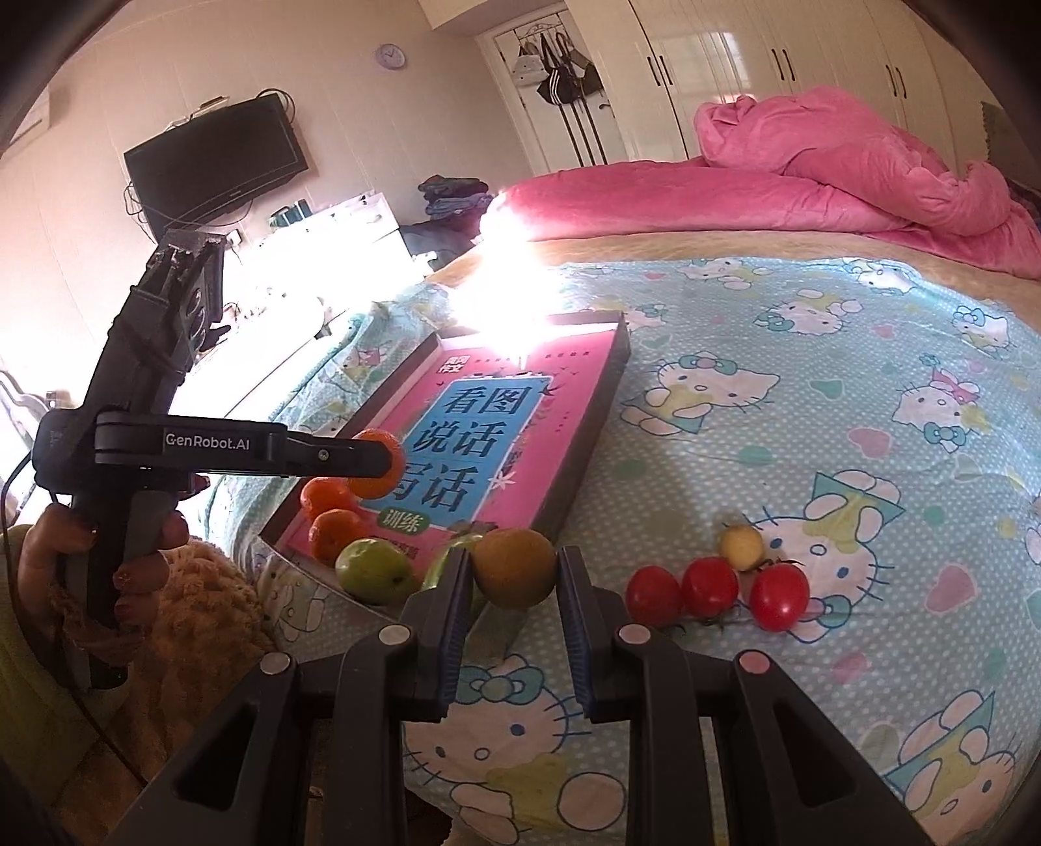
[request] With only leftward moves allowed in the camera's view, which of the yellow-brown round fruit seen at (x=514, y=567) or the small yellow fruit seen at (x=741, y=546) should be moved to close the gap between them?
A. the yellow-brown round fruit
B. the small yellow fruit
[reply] B
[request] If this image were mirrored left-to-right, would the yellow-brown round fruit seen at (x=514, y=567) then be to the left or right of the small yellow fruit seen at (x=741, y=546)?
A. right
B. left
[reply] A
